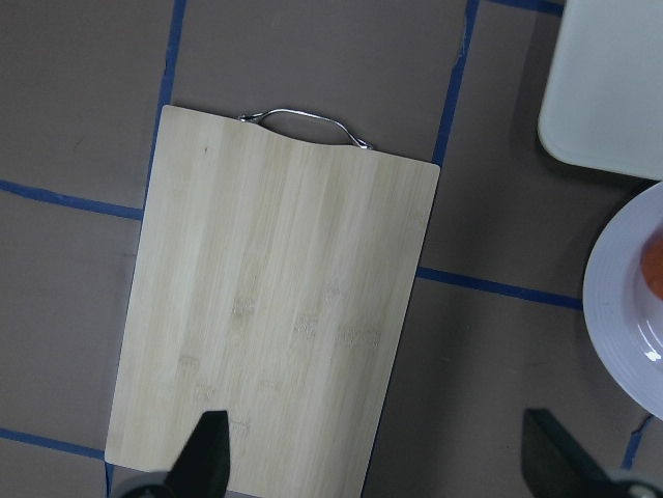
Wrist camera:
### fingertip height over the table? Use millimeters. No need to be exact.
I'd estimate 268 mm.

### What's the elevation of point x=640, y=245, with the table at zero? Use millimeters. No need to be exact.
It's 15 mm up.

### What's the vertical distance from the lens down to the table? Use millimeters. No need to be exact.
The camera is at 419 mm.

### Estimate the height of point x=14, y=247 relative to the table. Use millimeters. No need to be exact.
Its height is 0 mm.

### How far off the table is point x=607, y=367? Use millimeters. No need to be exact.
Its height is 15 mm.

